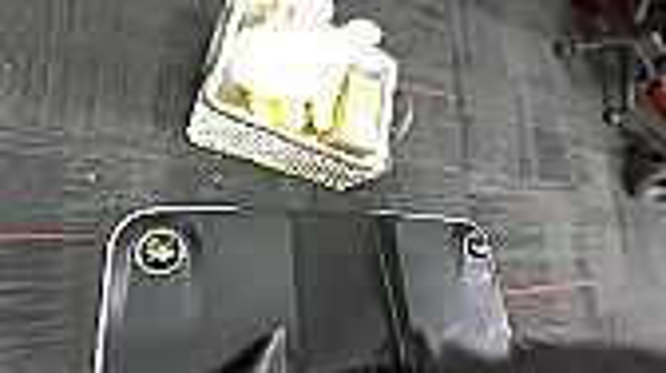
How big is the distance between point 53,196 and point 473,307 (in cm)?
76.6

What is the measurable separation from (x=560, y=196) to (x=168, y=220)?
4.689 feet

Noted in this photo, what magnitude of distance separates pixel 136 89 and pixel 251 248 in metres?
0.452

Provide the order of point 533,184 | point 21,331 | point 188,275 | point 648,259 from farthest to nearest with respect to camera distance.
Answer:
point 648,259 > point 533,184 > point 21,331 > point 188,275

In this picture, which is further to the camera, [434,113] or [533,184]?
[533,184]

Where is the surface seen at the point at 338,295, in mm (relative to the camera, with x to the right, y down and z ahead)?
(17, 158, 564)

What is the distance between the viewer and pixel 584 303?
4.291ft

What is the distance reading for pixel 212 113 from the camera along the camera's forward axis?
23.95 inches

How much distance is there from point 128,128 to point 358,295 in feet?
1.756

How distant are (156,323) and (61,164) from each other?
402 millimetres

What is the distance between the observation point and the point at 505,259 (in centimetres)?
114.3

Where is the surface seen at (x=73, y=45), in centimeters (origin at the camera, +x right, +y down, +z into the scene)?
(-47.9, -28.3, 66.3)

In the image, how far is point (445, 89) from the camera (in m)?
1.152

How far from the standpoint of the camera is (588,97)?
5.302 ft

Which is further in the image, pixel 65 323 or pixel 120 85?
pixel 120 85

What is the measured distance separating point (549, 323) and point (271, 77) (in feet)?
3.921

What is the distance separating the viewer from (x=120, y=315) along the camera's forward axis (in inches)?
15.50

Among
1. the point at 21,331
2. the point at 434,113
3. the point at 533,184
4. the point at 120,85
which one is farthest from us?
the point at 533,184

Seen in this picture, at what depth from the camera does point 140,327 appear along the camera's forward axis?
1.309 ft

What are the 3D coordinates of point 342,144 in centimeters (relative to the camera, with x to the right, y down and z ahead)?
(3.1, -10.9, 75.4)

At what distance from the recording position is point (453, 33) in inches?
48.23

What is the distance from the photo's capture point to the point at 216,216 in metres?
0.475
